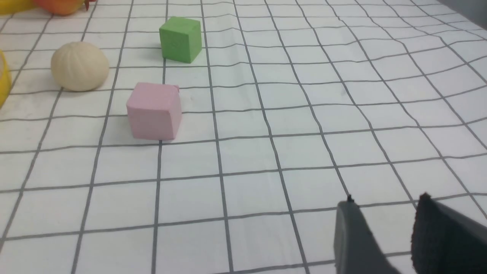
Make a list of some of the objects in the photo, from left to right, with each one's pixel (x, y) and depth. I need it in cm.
1. yellow plastic object: [5, 76], 33.8 cm
2. beige round object: [76, 66], 32.3 cm
3. pink cube: [154, 110], 27.6 cm
4. green cube: [180, 38], 37.0 cm

